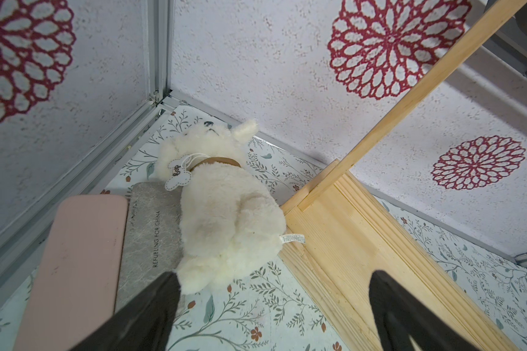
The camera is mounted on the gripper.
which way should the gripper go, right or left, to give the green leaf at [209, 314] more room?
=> right
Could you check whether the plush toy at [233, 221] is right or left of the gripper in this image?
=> left
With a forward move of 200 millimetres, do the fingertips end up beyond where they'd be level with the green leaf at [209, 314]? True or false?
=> true
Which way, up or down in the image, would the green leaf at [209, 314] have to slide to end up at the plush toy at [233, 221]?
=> up
